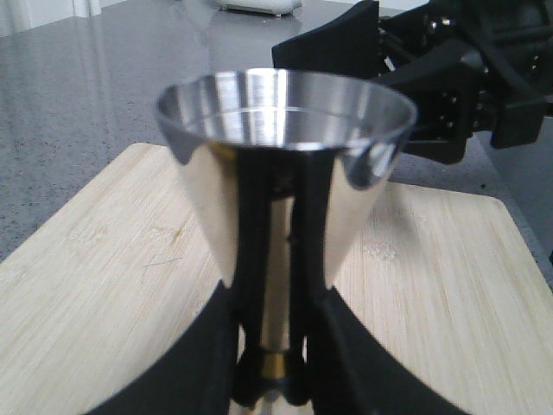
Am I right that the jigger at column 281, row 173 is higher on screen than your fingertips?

Yes

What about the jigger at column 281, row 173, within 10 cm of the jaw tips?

Yes

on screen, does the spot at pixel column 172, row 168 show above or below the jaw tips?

Above

